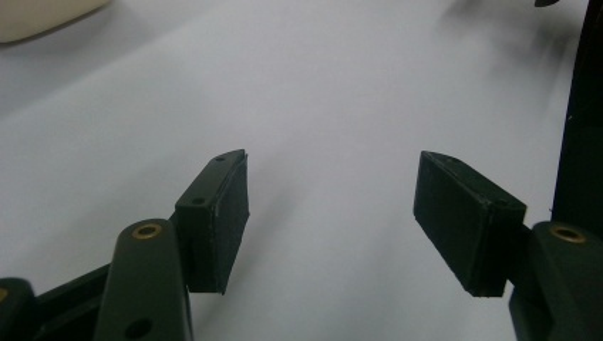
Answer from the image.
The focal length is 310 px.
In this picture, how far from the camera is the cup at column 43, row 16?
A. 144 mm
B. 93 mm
A
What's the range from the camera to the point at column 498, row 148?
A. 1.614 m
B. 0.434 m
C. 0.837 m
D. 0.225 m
D
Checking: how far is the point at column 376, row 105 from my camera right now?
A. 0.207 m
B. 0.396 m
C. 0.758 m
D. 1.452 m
A
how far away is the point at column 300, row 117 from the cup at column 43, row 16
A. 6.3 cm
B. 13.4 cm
B
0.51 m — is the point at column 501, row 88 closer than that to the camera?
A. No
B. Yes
B
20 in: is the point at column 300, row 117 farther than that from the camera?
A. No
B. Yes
A
